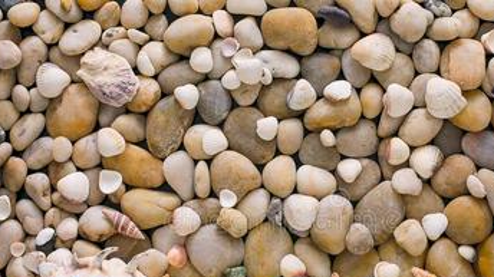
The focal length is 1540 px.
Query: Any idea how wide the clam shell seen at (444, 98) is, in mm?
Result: About 28 millimetres
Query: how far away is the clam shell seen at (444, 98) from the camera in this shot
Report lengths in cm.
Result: About 98.7 centimetres
